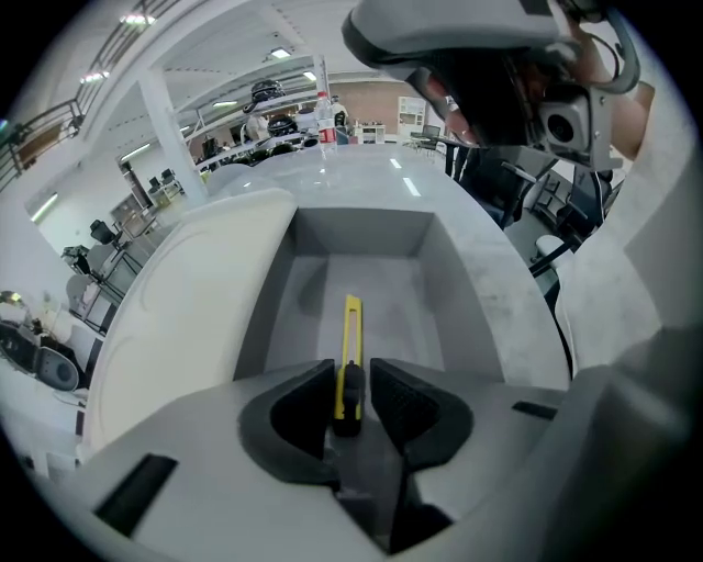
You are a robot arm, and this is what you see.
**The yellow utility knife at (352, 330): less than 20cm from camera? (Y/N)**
Y

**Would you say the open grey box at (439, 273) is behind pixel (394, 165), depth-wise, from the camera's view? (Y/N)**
N

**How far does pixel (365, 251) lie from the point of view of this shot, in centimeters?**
Somewhere near 17.5cm.

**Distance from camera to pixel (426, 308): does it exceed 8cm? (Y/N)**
Y

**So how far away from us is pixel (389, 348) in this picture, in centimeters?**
Looks like 11.9cm.

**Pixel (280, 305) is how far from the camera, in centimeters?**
Approximately 14.2cm.

